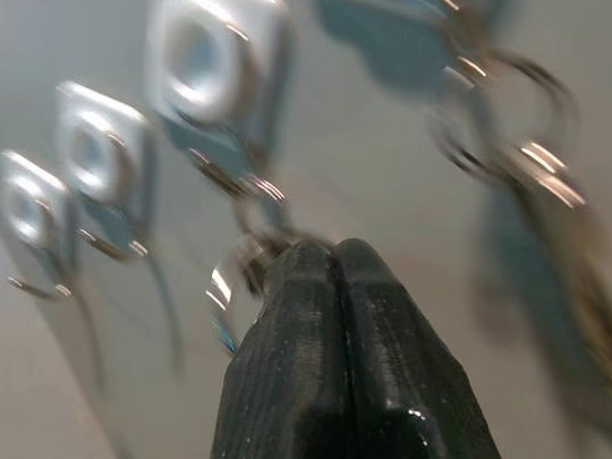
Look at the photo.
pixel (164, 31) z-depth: 124 mm.
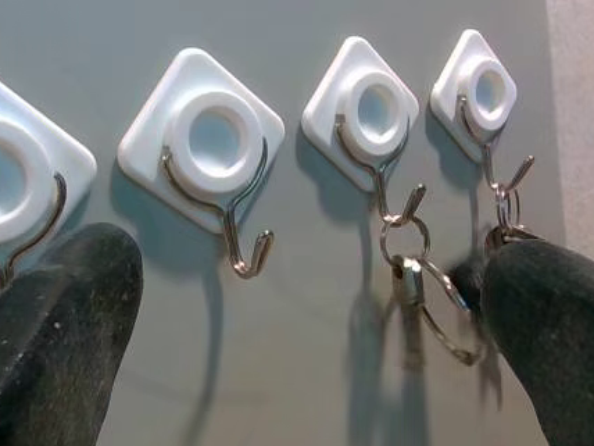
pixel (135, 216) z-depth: 150 mm.
